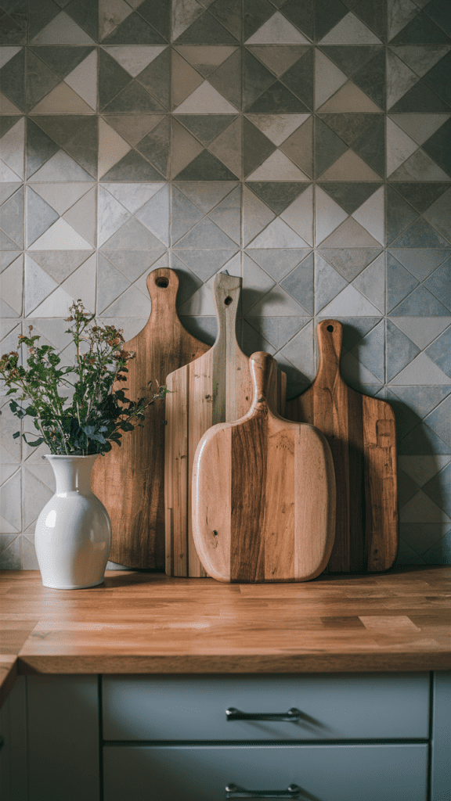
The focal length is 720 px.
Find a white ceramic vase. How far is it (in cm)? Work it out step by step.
Position in the image: (73, 529)
Edge pixels: (71, 588), (73, 457)
Span in the image = √((73 − 71)² + (588 − 457)²) = 131 px
Physical span ≈ 20.7 cm
Depth = focal length × physical span ÷ span in the image = 720 × 20.7 ÷ 131 = 113.8 cm
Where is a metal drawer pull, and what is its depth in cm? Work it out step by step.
Position in the image: (261, 793)
Edge pixels: (225, 792), (299, 792)
Span in the image = 299 − 225 = 74 px
Physical span ≈ 9.3 cm
Depth = focal length × physical span ÷ span in the image = 720 × 9.3 ÷ 74 = 90.5 cm
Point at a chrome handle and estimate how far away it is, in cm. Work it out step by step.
Position in the image: (263, 715)
Edge pixels: (225, 713), (300, 715)
Span in the image = √((300 − 225)² + (715 − 713)²) = 75 px
Physical span ≈ 9.4 cm
Depth = focal length × physical span ÷ span in the image = 720 × 9.4 ÷ 75 = 90.2 cm
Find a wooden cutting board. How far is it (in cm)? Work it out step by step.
Position in the image: (200, 411)
Edge pixels: (167, 572), (236, 277)
Span in the image = √((236 − 167)² + (572 − 277)²) = 303 px
Physical span ≈ 52.3 cm
Depth = focal length × physical span ÷ span in the image = 720 × 52.3 ÷ 303 = 124.3 cm
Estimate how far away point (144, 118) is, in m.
1.286
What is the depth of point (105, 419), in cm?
115.4
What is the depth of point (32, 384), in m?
1.138
